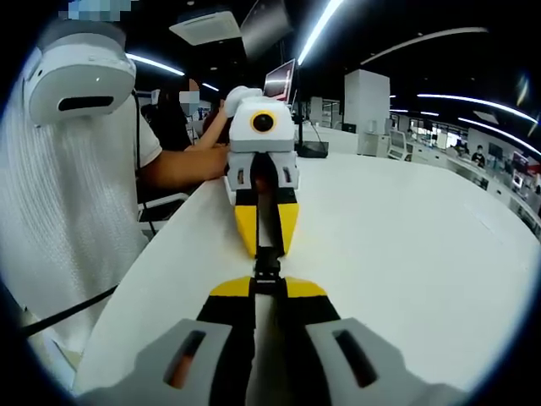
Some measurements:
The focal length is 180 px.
### What's the additional depth of the spot at pixel (x=374, y=91) compared with the spot at pixel (x=258, y=330)?
Around 129.4 inches.

### Where in the image do you see any table, and how far from the camera (in inches)?
(x=406, y=254), 5.7 inches

### In the actual world, the spot at pixel (x=348, y=239) is how far from the spot at pixel (x=373, y=174)?
Around 11.9 inches.

